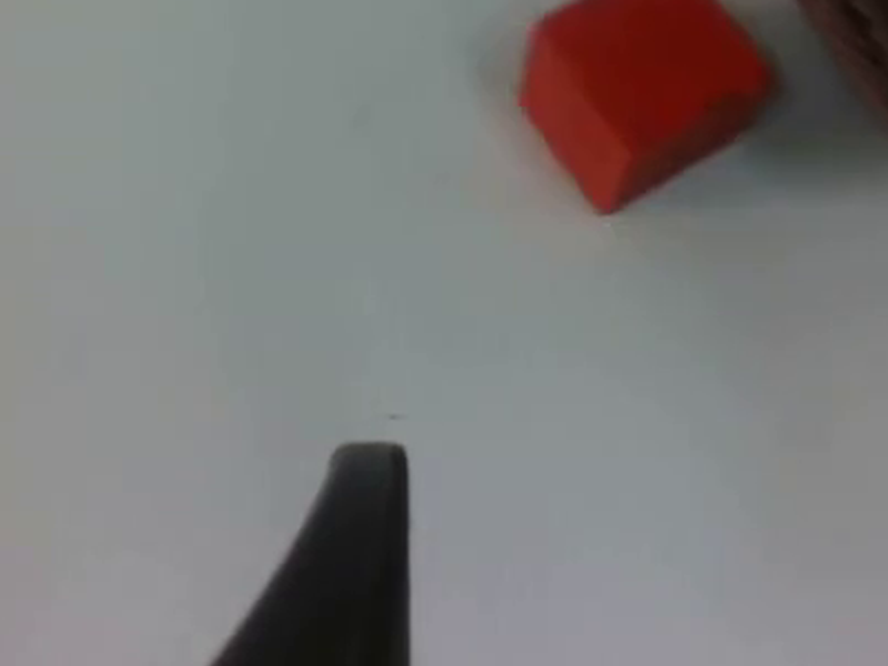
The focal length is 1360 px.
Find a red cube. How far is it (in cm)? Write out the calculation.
Pixel: (644, 81)
Edges: (544, 134), (733, 22)
Span in pixels = √((733 − 544)² + (134 − 22)²) = 220 px
Physical span ≈ 6.4 cm
Depth = focal length × physical span ÷ span in pixels = 1360 × 6.4 ÷ 220 = 39.6 cm
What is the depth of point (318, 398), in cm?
38.5
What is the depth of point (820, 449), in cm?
38.0
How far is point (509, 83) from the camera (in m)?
0.428
